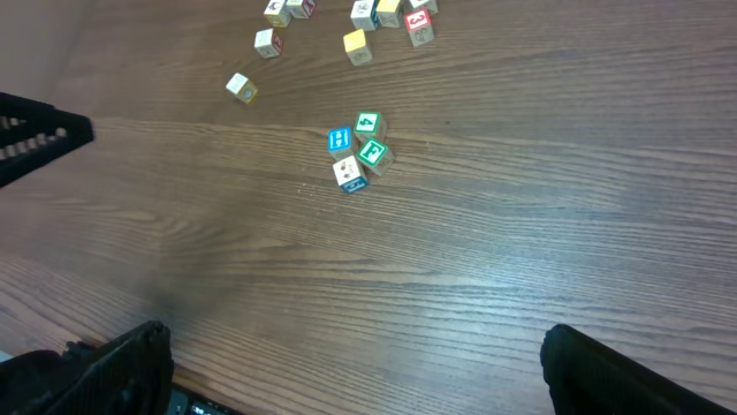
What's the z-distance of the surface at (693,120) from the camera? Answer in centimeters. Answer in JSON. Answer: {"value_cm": 36.1}
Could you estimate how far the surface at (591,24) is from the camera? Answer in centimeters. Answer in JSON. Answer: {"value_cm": 42.8}
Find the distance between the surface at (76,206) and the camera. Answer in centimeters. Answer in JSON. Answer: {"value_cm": 66.1}
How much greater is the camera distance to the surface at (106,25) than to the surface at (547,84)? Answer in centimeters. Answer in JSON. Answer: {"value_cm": 40.2}
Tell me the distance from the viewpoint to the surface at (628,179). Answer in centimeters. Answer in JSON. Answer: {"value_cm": 36.4}
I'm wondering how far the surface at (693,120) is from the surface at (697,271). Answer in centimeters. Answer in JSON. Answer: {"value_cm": 14.9}
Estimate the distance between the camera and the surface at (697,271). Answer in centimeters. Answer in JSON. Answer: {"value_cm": 32.3}
